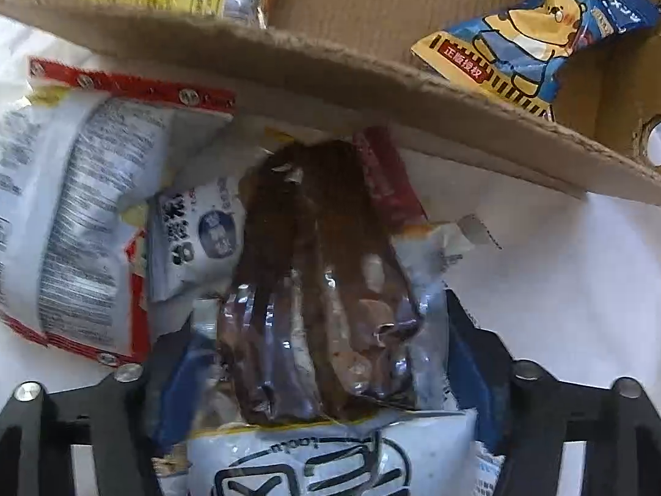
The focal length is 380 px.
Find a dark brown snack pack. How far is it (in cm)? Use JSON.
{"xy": [317, 319], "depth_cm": 8.2}
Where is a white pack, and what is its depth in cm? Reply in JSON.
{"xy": [49, 251], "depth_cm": 8.6}
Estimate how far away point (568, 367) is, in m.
0.118
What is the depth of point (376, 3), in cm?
14.7
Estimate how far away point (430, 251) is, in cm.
9.6
